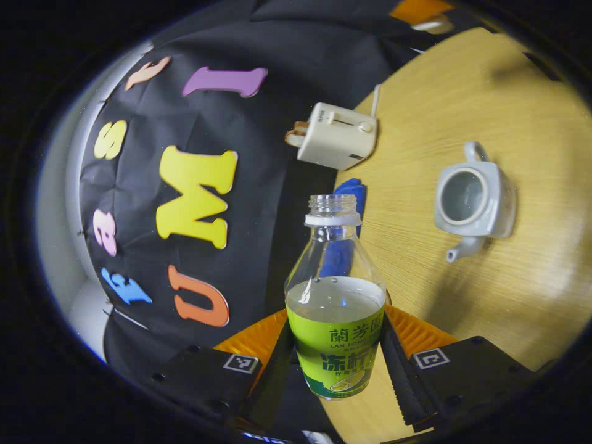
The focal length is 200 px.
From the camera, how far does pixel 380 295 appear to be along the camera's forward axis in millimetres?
87

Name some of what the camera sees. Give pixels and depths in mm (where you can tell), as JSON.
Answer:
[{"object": "teapot", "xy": [472, 201]}, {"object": "wooden table", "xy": [493, 81]}, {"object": "bottle", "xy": [335, 296], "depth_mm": 85}]

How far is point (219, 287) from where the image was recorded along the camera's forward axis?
0.665 m

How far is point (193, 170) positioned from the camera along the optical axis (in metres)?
0.570

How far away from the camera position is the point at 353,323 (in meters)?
0.079

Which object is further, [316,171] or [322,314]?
[316,171]

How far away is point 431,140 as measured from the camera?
0.210 m

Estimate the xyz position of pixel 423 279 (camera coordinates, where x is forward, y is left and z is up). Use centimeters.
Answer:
(18.3, -14.4, -7.6)

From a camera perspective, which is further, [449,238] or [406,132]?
[406,132]

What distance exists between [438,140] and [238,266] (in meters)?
0.672

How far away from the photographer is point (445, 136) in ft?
0.591

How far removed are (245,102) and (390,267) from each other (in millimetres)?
660

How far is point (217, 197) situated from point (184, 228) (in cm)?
17.8

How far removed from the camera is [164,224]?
1.967ft

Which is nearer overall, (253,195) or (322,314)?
(322,314)

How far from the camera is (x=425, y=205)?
0.210m

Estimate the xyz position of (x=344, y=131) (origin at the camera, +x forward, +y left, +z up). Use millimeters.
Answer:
(368, -94, 221)

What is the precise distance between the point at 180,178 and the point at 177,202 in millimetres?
91
